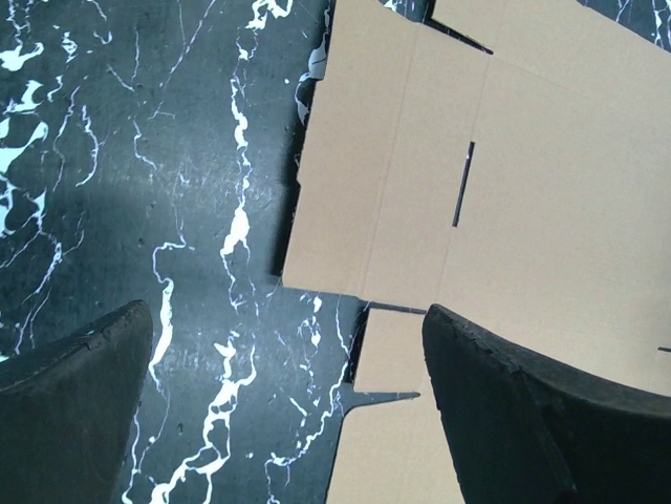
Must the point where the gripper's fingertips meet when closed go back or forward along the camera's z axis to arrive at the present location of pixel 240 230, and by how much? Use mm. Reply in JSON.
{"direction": "forward", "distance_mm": 108}

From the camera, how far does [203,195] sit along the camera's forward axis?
24.5cm

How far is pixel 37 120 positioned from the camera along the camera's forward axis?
206 mm

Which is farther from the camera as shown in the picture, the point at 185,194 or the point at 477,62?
the point at 477,62

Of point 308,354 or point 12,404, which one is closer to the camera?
point 12,404

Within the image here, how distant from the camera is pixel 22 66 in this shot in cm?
20.1

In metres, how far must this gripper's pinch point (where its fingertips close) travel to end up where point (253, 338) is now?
0.13

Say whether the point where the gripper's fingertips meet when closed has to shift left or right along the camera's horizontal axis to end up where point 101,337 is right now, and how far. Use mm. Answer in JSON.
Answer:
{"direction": "left", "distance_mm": 40}

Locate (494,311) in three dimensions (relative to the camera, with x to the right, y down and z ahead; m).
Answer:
(0.116, 0.044, 0.346)

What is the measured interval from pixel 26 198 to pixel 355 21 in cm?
20.9

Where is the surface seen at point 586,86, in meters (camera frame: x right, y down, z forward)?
(0.191, -0.127, 0.365)

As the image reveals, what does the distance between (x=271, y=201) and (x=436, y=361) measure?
15.6 centimetres

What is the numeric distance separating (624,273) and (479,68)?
0.22m

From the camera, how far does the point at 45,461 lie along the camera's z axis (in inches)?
3.13

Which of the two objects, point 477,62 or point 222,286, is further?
point 477,62

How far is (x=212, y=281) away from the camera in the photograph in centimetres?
25.2

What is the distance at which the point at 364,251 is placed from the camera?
293 millimetres

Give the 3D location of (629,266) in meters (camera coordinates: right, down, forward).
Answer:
(0.250, 0.012, 0.409)

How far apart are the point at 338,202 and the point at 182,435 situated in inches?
6.51

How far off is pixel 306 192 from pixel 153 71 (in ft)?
0.35

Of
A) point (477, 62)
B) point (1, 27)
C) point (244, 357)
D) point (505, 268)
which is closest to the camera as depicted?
point (1, 27)

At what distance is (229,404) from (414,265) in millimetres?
150

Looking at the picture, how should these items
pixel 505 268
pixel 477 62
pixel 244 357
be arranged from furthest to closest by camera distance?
pixel 505 268 > pixel 477 62 > pixel 244 357

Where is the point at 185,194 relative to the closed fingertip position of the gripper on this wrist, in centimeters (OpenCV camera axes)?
(-6.5, -5.0, 9.3)

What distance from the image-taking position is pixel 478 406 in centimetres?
10.7

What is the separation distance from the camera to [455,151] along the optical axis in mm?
317

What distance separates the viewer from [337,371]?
0.29 meters
